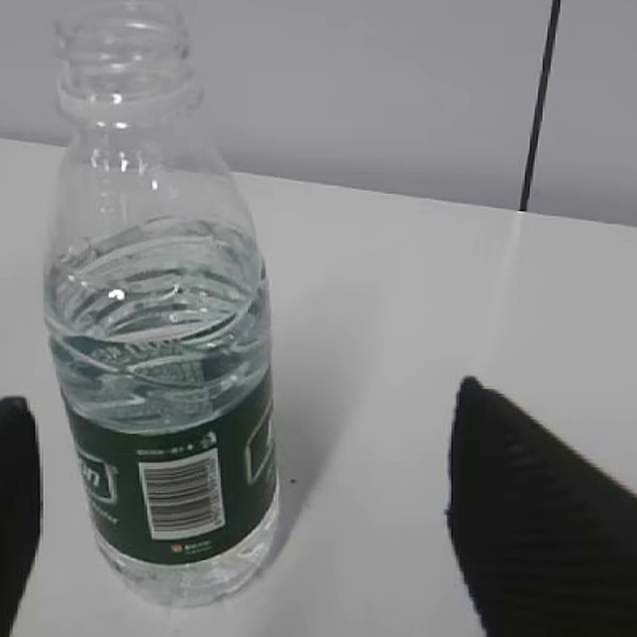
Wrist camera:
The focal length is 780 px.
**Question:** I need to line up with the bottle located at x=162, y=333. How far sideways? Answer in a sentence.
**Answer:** The lateral shift required before the jaws line up with the bottle located at x=162, y=333 is 0.019 m left.

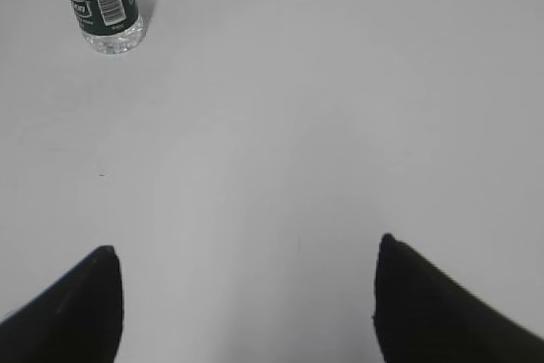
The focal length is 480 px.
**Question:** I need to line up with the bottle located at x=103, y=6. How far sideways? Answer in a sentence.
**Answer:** The lateral shift required before the jaws line up with the bottle located at x=103, y=6 is 0.122 m left.

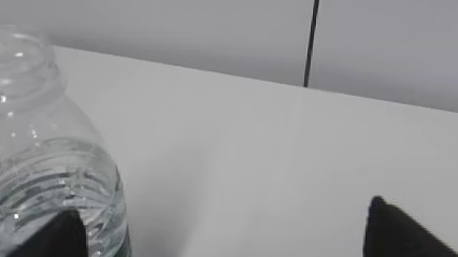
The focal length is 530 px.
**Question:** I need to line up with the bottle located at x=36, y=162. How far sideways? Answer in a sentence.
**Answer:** The lateral shift required before the jaws line up with the bottle located at x=36, y=162 is 0.071 m left.

